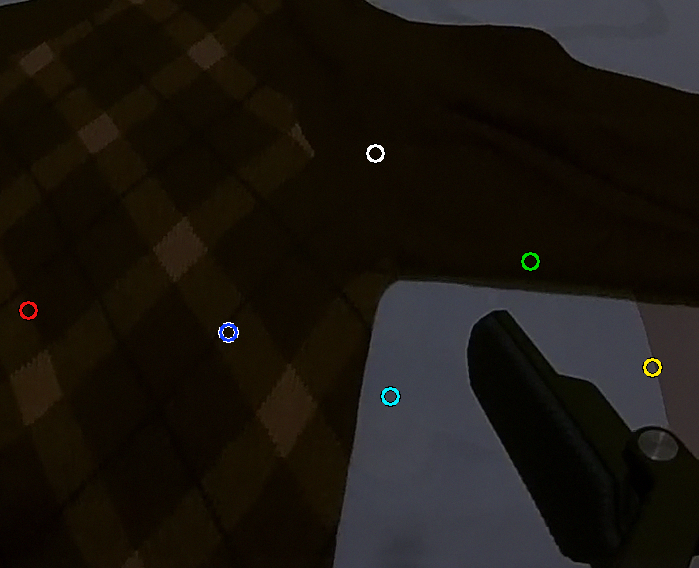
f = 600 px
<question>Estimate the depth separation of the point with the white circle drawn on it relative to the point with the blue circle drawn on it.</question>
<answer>4.5 cm</answer>
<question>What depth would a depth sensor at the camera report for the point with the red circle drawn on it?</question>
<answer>19.0 cm</answer>
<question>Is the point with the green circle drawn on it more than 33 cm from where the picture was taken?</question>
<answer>no</answer>
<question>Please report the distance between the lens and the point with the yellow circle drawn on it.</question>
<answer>20.1 cm</answer>
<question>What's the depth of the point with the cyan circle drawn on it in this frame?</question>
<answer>19.3 cm</answer>
